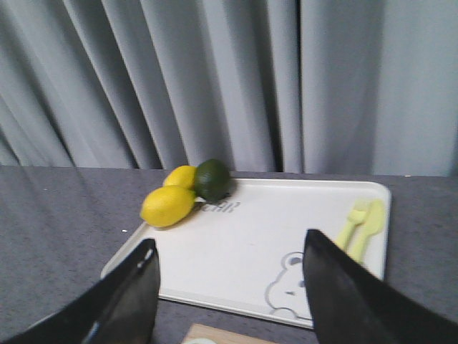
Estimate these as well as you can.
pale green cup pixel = can't see any pale green cup
tray (x, y) = column 243, row 251
